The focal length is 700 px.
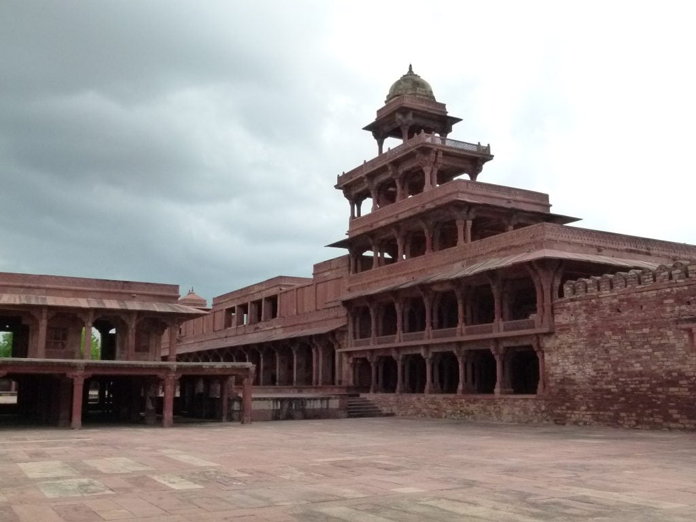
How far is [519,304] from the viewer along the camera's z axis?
34.9m

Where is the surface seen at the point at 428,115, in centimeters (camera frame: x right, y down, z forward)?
(514, -927, 4478)

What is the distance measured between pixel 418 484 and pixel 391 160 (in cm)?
3232

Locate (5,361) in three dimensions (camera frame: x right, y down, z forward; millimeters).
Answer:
(-11544, 3382, 23656)

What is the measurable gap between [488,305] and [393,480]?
83.3 feet

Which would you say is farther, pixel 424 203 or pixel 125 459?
pixel 424 203

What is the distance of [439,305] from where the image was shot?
124 ft

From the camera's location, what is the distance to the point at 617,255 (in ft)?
96.2

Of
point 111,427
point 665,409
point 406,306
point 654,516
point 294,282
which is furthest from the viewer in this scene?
point 294,282

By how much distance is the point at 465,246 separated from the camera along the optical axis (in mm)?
33594

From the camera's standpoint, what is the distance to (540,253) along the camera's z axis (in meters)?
27.6

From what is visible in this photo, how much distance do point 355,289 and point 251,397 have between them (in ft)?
47.9

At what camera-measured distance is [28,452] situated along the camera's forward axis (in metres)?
16.6

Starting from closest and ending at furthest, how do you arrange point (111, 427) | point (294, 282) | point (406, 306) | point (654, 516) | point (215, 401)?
point (654, 516), point (111, 427), point (215, 401), point (406, 306), point (294, 282)

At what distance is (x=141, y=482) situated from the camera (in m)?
11.6

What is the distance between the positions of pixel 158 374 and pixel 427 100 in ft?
86.4

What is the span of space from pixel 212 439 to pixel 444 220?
20.7m

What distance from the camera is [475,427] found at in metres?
26.2

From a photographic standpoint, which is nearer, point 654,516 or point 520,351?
point 654,516

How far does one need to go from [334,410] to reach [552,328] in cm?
1155

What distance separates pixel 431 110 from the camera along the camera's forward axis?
146 ft

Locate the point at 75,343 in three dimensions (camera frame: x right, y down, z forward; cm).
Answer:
(-1354, 411, 3488)

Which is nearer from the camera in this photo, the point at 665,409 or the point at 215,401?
the point at 665,409
